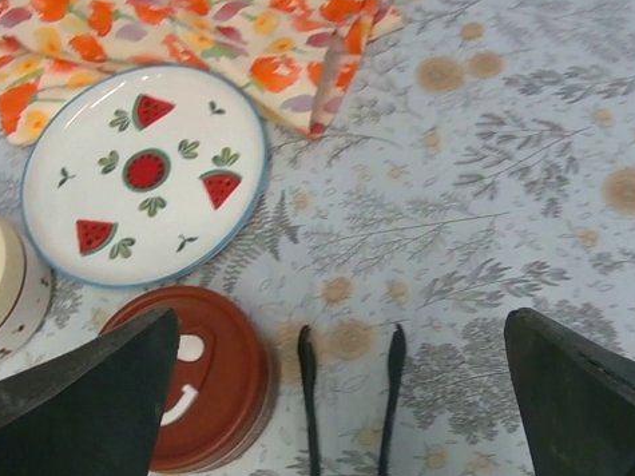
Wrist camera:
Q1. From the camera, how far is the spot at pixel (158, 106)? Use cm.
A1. 51.1 cm, roughly.

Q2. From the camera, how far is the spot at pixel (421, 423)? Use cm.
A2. 38.1 cm, roughly.

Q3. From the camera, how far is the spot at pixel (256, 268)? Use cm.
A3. 44.4 cm, roughly.

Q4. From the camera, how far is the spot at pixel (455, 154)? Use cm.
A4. 45.8 cm, roughly.

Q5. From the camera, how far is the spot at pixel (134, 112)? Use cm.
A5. 51.3 cm, roughly.

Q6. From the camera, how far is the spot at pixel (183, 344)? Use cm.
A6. 35.9 cm, roughly.

